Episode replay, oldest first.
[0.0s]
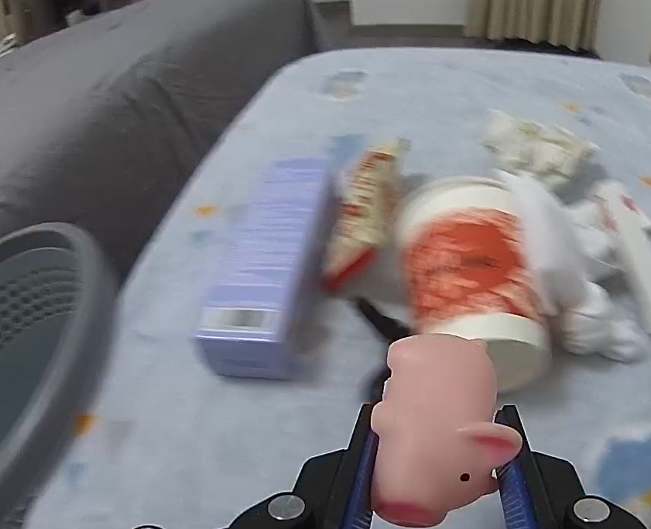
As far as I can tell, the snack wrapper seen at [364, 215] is 25.8 centimeters from the camera.
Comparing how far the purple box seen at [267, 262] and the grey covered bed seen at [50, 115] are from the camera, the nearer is the purple box.
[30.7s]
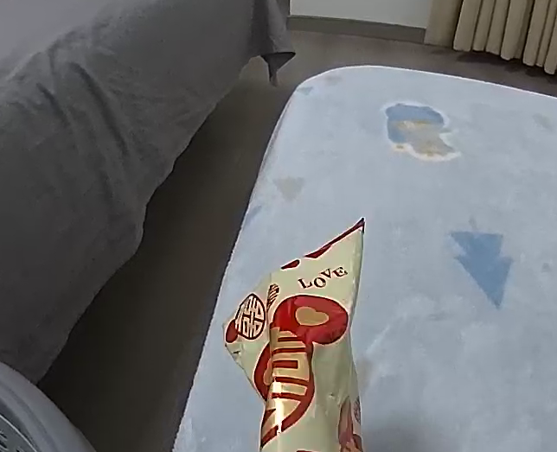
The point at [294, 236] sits 27.0 centimeters from the camera.
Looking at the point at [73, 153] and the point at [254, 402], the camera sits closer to the point at [254, 402].
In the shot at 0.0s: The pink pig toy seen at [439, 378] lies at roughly 10.2 centimeters from the camera.
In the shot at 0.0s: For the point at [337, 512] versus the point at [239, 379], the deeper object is the point at [239, 379].
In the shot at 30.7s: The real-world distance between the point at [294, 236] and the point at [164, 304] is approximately 61.9 centimeters.
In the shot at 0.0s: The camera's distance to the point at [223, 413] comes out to 21.9 centimeters.
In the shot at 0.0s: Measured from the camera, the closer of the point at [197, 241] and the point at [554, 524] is the point at [554, 524].
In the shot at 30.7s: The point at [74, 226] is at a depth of 53.6 centimeters.
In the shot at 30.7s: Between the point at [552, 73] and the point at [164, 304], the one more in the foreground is the point at [164, 304].
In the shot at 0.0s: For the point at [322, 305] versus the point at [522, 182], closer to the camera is the point at [522, 182].
